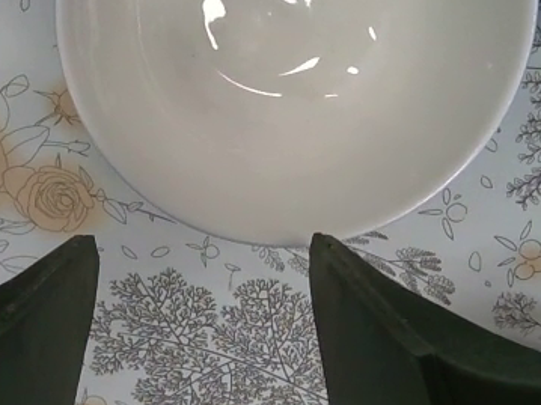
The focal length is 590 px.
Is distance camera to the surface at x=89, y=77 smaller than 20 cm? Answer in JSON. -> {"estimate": true}
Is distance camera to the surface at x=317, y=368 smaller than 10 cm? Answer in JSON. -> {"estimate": false}
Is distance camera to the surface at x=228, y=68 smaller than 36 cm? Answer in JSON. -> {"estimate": true}
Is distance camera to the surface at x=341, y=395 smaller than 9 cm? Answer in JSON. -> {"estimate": false}
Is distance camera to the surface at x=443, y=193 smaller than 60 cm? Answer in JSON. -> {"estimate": true}
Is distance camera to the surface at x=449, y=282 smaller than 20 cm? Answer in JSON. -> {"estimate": false}
